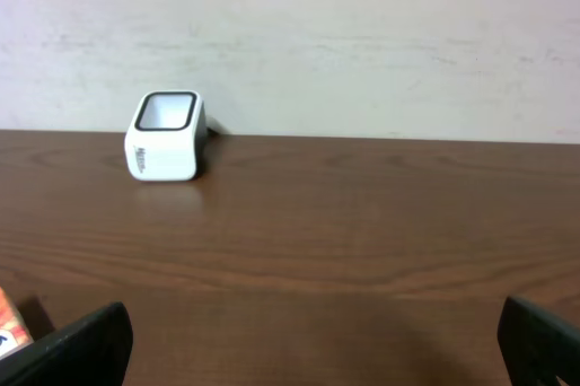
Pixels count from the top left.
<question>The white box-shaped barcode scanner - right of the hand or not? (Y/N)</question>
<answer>N</answer>
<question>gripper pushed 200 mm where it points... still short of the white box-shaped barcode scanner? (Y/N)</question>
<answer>Y</answer>
